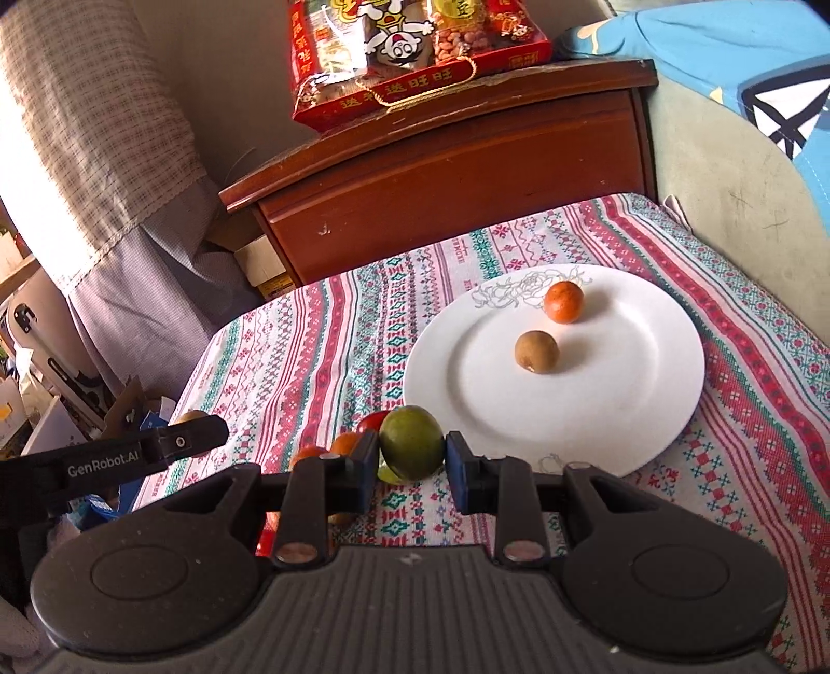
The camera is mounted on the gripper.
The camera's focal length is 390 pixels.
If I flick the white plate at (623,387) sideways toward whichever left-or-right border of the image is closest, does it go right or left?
Right
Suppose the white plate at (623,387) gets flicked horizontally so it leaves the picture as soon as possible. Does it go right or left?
Right
